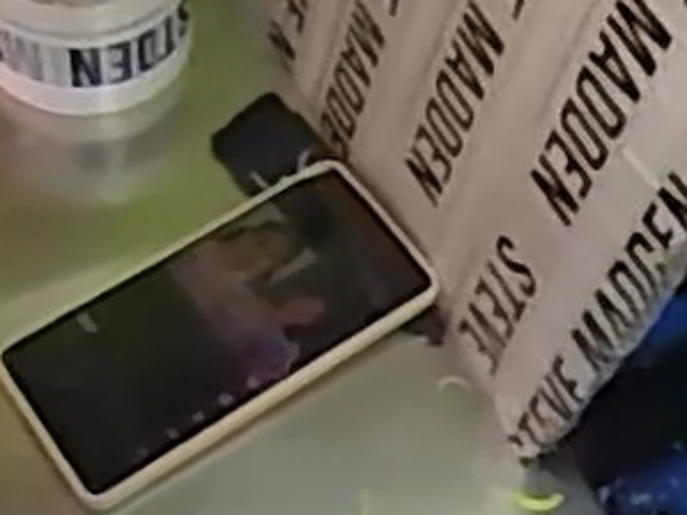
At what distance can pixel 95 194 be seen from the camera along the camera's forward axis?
71.0cm

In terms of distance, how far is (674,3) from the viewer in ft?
1.411

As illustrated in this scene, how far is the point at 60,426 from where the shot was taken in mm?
562

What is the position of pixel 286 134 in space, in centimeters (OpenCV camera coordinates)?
(-2.5, -5.4, 64.4)

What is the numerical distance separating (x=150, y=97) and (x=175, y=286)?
11.6cm

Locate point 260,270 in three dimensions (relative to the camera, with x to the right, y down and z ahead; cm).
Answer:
(-3.4, 0.5, 60.3)

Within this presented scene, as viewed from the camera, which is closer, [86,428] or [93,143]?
[86,428]

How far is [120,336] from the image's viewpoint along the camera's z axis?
585mm

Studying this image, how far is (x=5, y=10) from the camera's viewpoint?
24.09 inches

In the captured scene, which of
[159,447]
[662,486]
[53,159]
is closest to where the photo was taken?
[159,447]

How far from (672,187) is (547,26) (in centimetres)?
7.7

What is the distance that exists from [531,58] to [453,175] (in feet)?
0.270

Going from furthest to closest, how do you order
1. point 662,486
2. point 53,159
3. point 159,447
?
point 53,159, point 662,486, point 159,447

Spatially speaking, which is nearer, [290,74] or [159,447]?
[159,447]

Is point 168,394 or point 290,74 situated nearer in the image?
point 168,394

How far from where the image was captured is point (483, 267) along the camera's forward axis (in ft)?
1.865

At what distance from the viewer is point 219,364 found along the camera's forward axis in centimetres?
57.9

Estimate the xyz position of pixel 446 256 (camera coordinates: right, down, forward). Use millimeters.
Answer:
(42, -1, 593)

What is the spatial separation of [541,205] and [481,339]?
0.285ft

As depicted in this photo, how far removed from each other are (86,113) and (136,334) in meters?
0.123

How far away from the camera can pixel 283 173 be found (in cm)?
63.3

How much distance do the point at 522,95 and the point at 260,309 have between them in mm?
146

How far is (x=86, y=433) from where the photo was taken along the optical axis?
560mm
